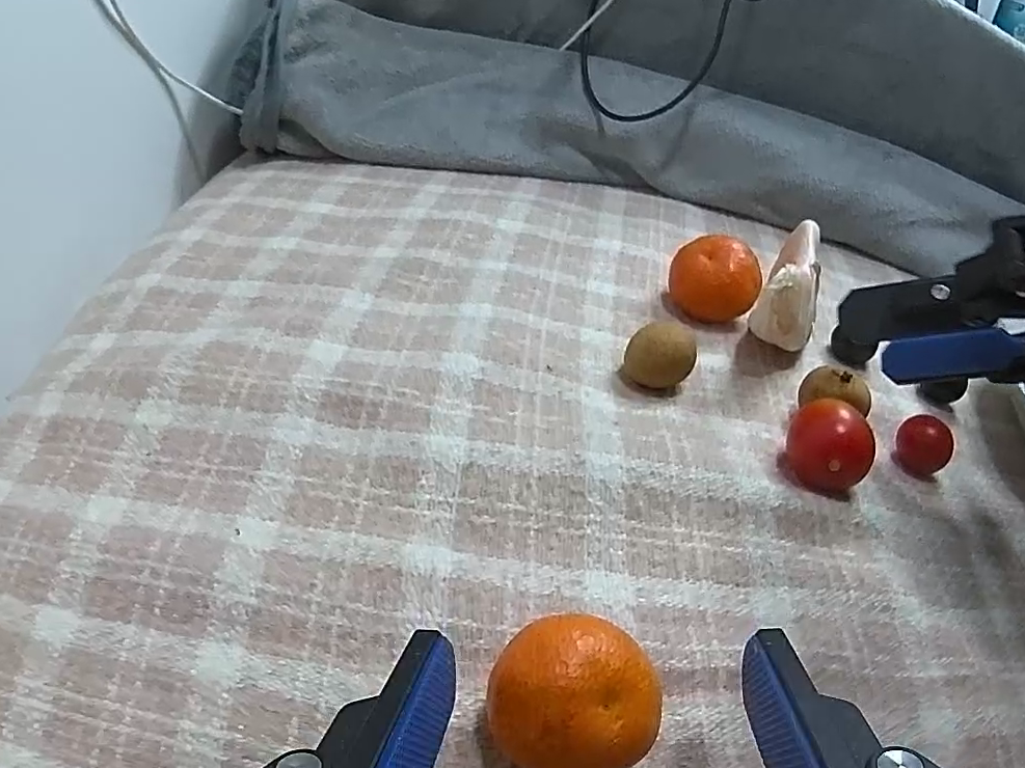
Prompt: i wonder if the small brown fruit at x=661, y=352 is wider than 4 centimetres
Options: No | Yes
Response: No

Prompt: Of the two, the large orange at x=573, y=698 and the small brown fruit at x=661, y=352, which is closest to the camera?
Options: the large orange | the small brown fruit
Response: the large orange

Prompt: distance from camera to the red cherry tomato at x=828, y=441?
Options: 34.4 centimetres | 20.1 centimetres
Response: 20.1 centimetres

